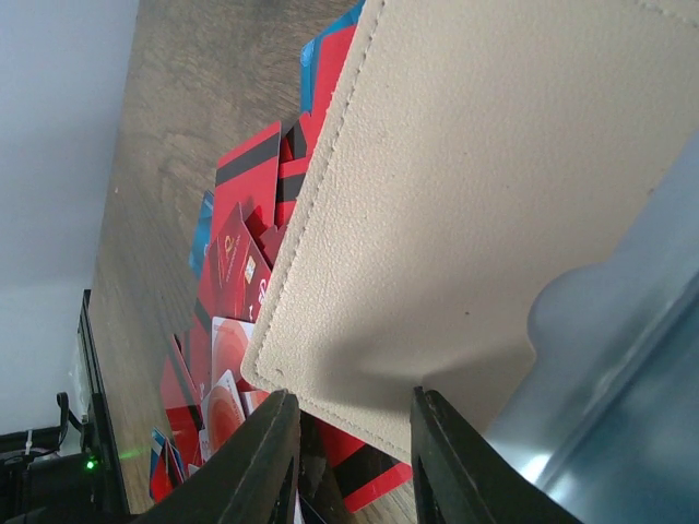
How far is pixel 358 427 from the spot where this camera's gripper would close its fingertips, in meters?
0.005

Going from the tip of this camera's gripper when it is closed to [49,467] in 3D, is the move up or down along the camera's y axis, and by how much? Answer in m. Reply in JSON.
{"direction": "down", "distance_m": 0.164}

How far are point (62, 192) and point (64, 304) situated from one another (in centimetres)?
18.2

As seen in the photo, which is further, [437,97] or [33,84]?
[33,84]

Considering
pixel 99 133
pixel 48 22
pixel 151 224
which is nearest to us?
pixel 151 224

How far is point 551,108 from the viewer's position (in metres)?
0.079

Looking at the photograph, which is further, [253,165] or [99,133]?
[99,133]

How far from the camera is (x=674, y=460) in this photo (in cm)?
7.5

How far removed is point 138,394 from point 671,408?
397mm

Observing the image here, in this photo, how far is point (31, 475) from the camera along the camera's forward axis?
396mm

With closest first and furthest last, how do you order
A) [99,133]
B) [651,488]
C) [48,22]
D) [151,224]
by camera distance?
[651,488]
[151,224]
[48,22]
[99,133]

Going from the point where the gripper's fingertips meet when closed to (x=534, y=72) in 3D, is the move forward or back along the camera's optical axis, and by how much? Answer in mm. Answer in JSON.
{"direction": "back", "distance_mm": 17}

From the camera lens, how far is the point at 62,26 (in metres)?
0.483

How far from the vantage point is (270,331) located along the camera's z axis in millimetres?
97

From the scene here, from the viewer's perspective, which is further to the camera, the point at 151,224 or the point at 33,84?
the point at 33,84

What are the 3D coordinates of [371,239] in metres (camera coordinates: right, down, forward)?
(0.005, -0.005, 0.090)

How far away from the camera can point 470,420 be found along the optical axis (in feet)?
0.313

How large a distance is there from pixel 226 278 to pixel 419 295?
158 millimetres

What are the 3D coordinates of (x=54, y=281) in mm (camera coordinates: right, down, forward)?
(-427, 28, 615)

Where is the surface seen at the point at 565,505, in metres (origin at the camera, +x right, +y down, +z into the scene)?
(0.046, 0.052, 0.089)

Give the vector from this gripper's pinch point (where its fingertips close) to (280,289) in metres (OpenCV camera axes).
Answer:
(-0.017, -0.028, 0.001)

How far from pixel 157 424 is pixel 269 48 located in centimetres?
27.9

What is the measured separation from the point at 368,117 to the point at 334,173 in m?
0.013

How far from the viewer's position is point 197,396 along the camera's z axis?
10.26 inches

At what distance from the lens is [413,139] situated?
0.278 feet

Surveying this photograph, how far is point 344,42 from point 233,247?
0.113m

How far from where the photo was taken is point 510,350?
89mm
